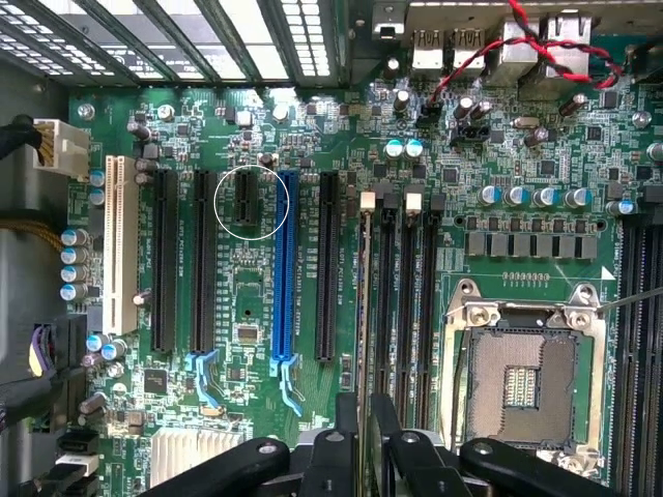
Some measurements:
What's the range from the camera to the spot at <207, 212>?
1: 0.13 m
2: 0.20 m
2

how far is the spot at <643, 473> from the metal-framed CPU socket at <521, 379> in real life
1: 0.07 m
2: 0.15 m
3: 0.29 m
1

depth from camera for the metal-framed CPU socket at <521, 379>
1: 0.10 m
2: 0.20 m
2

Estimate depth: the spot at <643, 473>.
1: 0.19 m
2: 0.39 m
1

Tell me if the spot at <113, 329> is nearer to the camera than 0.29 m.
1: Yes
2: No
1

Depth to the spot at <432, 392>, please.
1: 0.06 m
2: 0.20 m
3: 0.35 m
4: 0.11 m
2

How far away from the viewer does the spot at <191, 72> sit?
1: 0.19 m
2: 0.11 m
1

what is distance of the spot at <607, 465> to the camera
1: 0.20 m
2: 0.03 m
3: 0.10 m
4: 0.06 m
1

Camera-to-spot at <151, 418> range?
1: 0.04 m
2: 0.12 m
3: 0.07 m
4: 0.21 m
4

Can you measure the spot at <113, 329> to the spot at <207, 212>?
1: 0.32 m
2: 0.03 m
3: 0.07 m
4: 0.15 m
3

